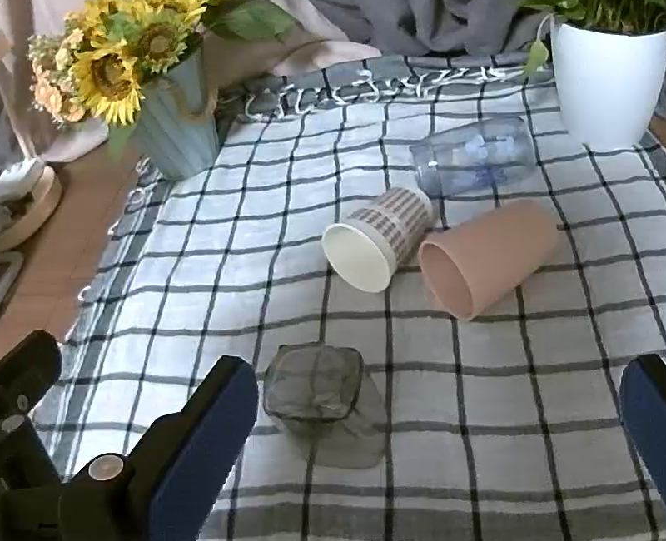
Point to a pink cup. 489,258
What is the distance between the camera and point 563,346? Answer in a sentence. The z-distance from the camera to point 563,346 is 14.7 in.
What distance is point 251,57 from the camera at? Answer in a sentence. Point 251,57 sits 27.9 in from the camera.
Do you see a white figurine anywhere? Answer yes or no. no
